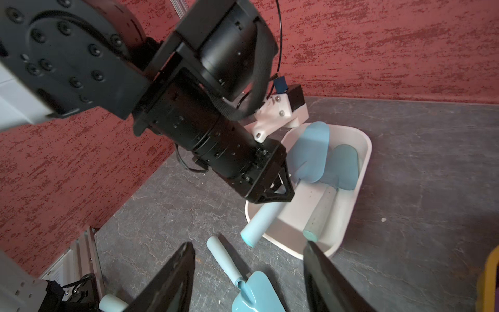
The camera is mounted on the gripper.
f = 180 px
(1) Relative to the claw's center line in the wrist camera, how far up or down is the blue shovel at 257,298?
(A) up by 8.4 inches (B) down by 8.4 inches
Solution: (B)
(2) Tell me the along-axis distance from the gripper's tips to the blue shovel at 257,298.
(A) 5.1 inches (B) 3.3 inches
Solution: (B)
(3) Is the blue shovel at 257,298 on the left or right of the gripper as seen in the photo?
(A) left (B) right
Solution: (B)
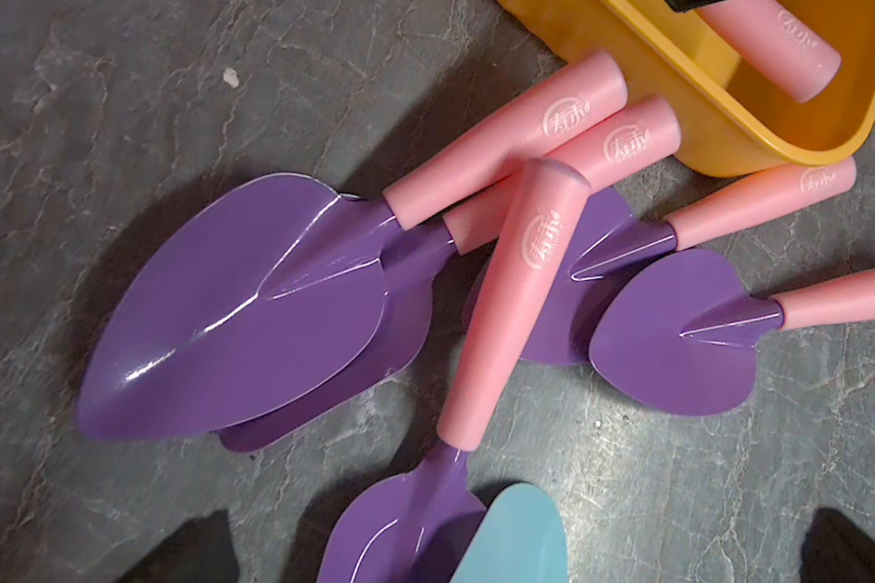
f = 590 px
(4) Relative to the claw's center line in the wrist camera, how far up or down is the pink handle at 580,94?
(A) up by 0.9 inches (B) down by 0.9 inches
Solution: (A)
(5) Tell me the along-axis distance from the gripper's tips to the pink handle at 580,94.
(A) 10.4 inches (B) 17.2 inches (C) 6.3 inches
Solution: (C)
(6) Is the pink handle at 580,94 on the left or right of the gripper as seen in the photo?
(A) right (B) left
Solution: (A)
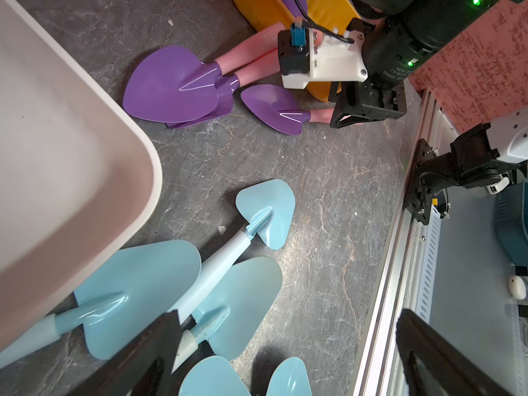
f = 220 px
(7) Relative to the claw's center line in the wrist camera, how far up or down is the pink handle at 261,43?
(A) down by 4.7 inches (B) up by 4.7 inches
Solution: (B)
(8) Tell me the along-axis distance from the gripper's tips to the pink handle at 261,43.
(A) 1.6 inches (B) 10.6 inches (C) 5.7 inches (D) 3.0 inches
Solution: (B)
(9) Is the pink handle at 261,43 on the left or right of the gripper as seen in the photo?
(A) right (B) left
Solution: (B)
